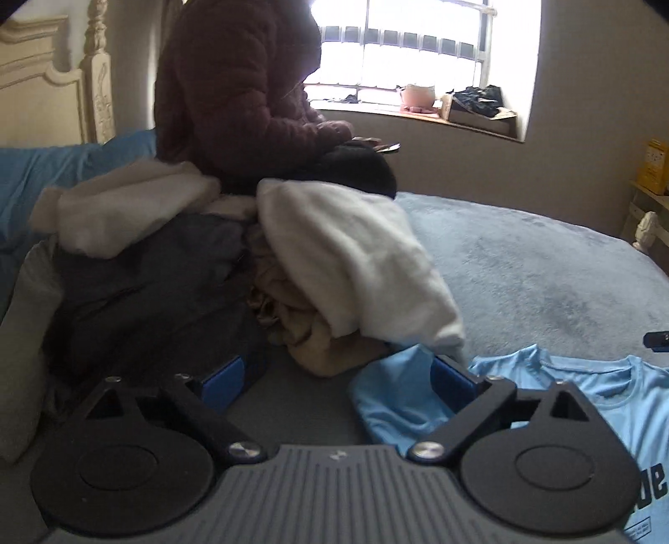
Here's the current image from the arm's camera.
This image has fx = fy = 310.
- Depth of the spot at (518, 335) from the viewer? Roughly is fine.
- 35 cm
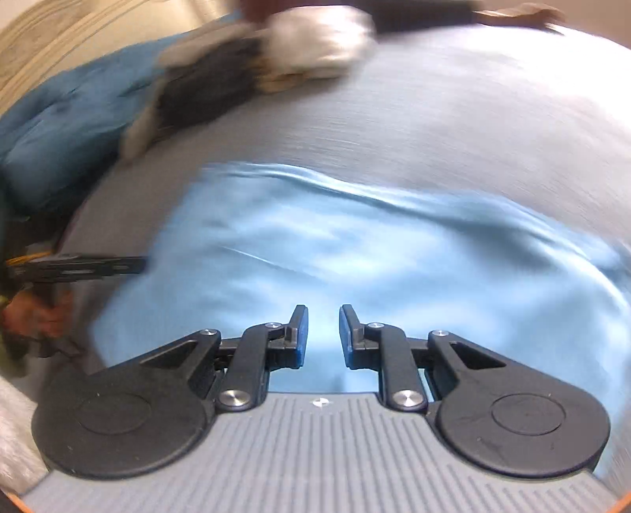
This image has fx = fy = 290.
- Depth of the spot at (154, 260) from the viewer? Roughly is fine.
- 30 cm
